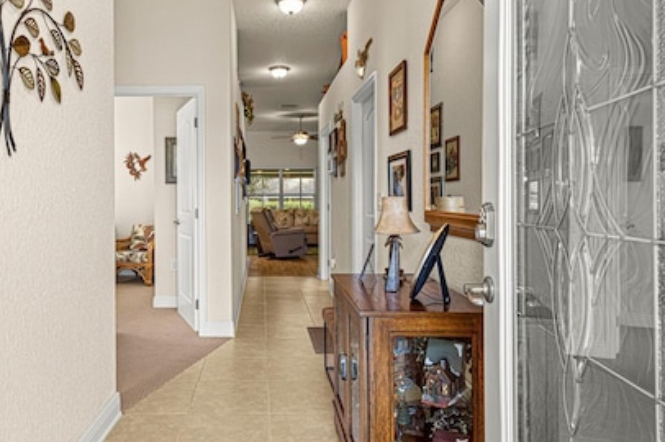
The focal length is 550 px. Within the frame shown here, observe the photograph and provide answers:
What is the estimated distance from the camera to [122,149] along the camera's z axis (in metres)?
6.84

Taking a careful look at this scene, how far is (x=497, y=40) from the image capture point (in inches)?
48.3

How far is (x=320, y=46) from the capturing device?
20.6 ft

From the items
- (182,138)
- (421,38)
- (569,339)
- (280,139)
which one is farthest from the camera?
(280,139)

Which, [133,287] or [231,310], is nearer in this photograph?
[231,310]

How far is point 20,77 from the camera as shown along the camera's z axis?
1522 mm

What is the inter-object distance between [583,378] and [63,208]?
167cm

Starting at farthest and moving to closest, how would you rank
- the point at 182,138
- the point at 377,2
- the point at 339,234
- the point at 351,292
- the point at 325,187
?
the point at 325,187 → the point at 339,234 → the point at 182,138 → the point at 377,2 → the point at 351,292

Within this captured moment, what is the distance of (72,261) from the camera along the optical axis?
1.98 metres

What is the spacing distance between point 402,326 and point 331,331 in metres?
1.15

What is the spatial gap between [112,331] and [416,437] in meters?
1.47

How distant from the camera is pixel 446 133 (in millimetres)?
2283

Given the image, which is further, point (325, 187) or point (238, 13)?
point (325, 187)

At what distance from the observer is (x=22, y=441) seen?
1548 mm

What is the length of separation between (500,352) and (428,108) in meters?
1.48

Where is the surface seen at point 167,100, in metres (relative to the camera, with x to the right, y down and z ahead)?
(-1.66, -1.21, 5.33)

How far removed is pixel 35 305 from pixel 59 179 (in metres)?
0.47

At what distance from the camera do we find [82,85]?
2064mm

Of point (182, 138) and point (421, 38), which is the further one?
point (182, 138)

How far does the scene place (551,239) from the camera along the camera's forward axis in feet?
3.53

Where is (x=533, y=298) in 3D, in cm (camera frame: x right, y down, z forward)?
(38, 15, 114)

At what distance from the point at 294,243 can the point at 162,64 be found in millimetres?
6058

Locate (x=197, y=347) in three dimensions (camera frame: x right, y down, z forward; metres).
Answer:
(-0.97, 0.90, 3.85)
